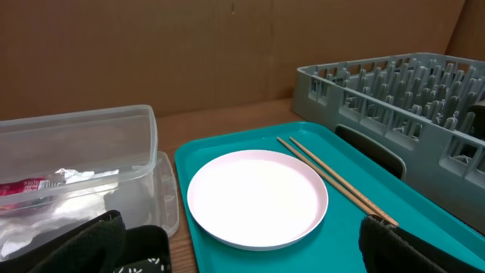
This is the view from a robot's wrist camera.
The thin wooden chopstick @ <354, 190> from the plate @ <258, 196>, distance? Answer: 138 mm
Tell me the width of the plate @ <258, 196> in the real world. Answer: 182 mm
